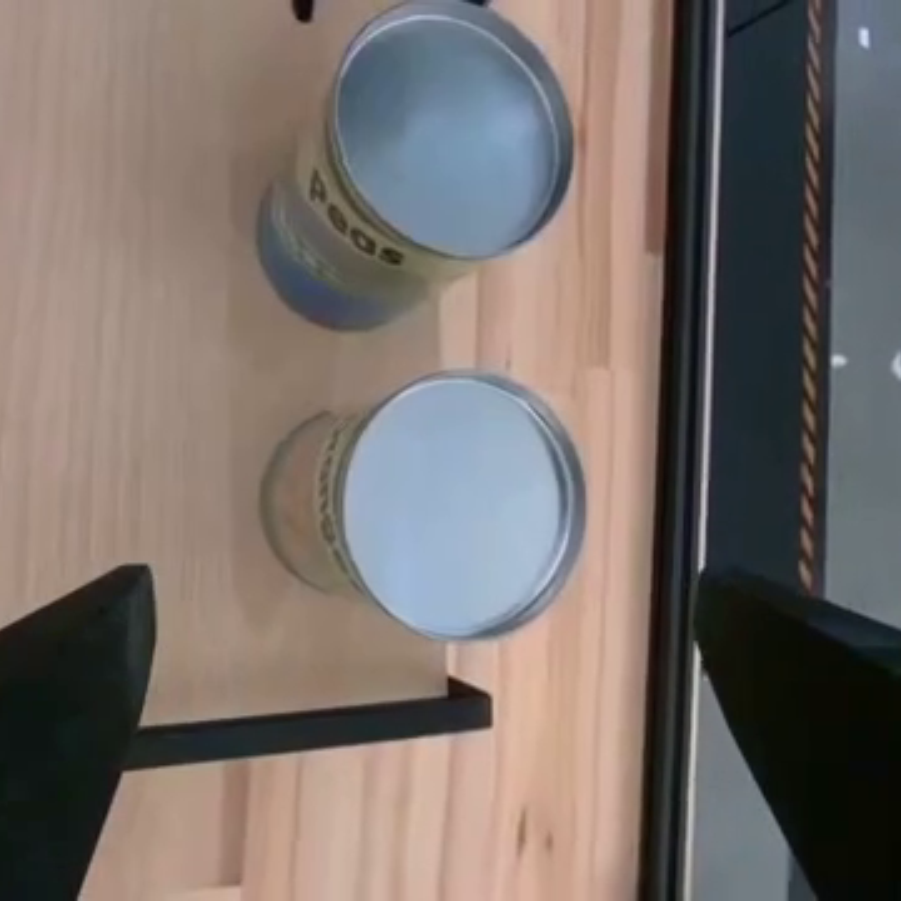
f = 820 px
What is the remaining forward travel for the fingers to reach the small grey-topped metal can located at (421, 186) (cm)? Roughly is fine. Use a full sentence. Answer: Depth-wise, along the approach, the small grey-topped metal can located at (421, 186) lies in front of the fingers by 12 cm.
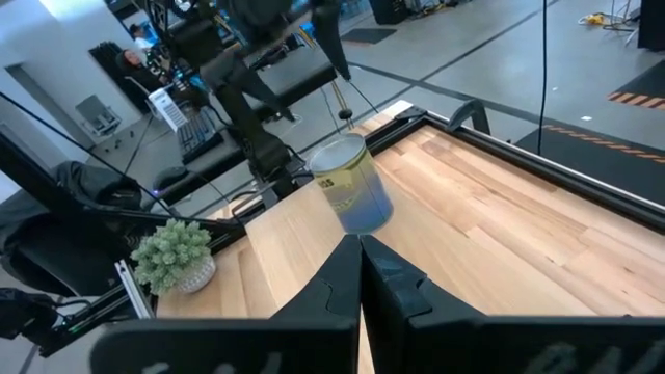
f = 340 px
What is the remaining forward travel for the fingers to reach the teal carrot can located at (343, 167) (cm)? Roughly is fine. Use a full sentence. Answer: Depth-wise, along the approach, the teal carrot can located at (343, 167) lies in front of the fingers by 23 cm.
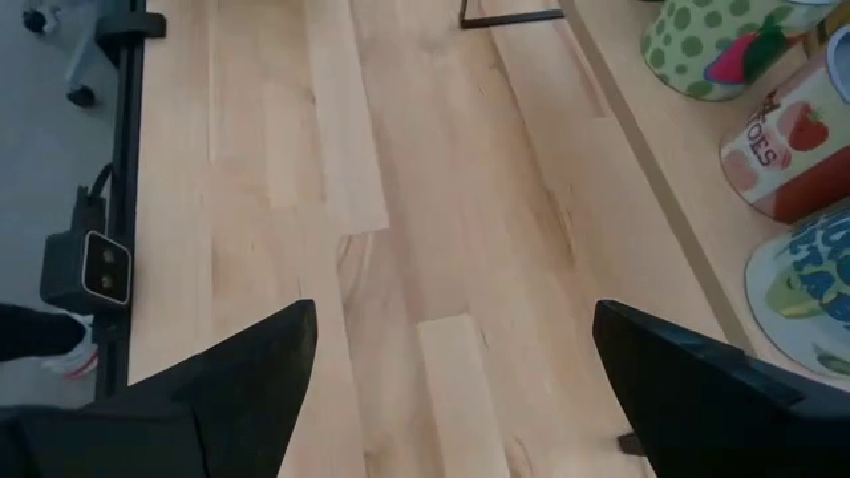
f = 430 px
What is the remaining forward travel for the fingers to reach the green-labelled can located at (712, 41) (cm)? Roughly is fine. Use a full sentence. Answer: Depth-wise, along the approach, the green-labelled can located at (712, 41) lies in front of the fingers by 12 cm.
